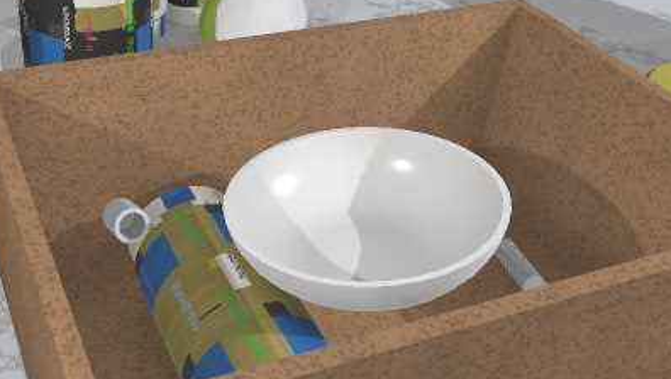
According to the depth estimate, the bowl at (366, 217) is 40 cm from the camera.
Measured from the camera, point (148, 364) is 38 cm away.
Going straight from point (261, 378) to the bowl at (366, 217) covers 17 cm.
